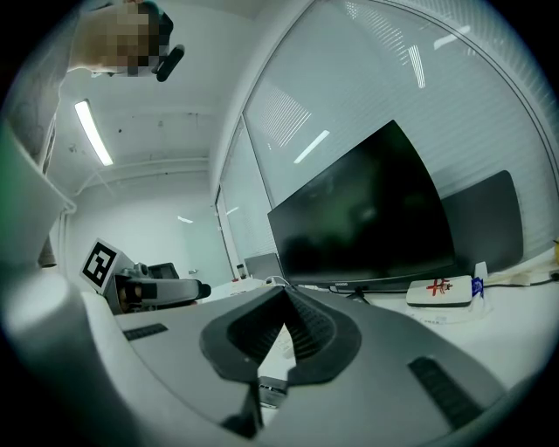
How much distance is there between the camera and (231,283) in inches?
59.02

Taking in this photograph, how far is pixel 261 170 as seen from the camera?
0.983 m

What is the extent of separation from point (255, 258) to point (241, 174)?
2.890 feet

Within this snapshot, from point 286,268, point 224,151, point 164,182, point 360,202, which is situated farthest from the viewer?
point 164,182

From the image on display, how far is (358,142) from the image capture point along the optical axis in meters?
0.406

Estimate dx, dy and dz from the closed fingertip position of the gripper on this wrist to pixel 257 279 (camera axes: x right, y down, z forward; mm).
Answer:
(-254, 558, 1205)

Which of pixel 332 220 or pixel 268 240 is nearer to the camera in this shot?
pixel 332 220

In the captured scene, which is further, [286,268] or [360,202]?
[286,268]

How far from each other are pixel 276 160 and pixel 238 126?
88.5 centimetres

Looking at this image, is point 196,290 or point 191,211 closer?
point 196,290

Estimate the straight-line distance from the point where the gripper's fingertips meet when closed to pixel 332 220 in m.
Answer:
0.323

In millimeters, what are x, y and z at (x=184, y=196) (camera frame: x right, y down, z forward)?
(-2255, -582, 2632)

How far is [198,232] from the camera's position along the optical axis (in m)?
2.574

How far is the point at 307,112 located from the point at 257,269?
4.268 ft

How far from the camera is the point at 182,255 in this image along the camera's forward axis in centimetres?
231.7

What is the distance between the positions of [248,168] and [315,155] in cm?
77.1

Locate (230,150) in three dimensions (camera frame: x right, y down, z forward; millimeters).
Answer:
(-674, -928, 1530)

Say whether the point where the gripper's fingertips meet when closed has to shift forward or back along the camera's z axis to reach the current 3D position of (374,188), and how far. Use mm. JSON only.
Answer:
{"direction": "forward", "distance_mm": 169}

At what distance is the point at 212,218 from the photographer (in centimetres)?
277.2

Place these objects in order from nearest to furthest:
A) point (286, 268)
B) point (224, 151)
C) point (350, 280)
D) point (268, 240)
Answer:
point (350, 280)
point (286, 268)
point (268, 240)
point (224, 151)

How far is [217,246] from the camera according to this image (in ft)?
8.714

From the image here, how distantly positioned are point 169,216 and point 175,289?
10.774ft

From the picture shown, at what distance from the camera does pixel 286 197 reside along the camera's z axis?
0.800 meters

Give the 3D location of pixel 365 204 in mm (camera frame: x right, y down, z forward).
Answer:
(209, -43, 298)

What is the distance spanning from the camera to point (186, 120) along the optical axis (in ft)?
6.008

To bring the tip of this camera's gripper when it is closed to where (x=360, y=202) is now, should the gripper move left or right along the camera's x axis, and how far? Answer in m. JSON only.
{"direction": "right", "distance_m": 0.208}

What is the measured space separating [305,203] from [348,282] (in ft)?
0.963
